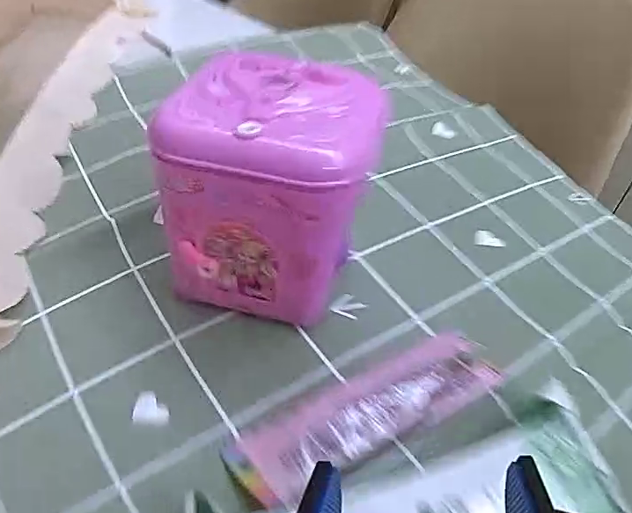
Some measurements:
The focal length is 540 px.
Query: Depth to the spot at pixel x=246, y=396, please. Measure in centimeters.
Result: Approx. 21 cm.
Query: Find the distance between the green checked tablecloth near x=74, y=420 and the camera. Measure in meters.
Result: Approx. 0.19 m.
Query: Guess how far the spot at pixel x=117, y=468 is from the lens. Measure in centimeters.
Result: Approx. 18 cm.
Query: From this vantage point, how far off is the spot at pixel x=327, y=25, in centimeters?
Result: Approx. 109 cm.
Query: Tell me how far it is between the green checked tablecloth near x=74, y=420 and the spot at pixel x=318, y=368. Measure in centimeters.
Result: Approx. 10 cm.
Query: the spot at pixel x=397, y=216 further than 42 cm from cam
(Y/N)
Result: N.
